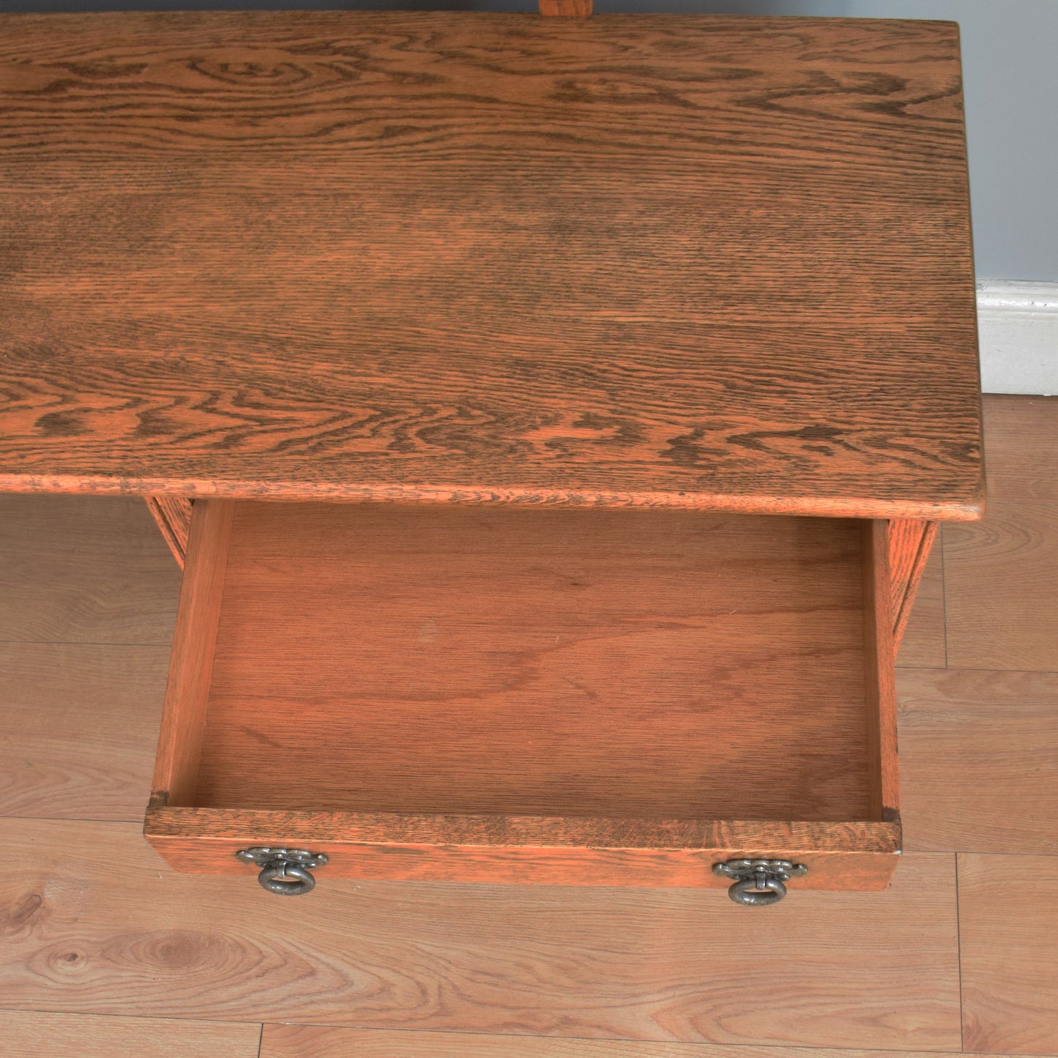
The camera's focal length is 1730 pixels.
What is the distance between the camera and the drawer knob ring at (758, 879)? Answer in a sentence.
The drawer knob ring at (758, 879) is at a depth of 1.28 m.
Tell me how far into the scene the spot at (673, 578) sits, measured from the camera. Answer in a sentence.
Looking through the camera, the spot at (673, 578) is about 1.46 m away.
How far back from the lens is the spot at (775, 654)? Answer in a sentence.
The depth at the spot at (775, 654) is 1.42 m.
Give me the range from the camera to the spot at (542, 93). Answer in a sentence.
Looking through the camera, the spot at (542, 93) is about 1.37 m away.
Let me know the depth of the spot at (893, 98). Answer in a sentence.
The z-distance from the camera to the spot at (893, 98) is 1.35 m.
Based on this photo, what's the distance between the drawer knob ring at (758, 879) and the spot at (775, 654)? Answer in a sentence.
The direct distance between the drawer knob ring at (758, 879) and the spot at (775, 654) works out to 0.21 m.
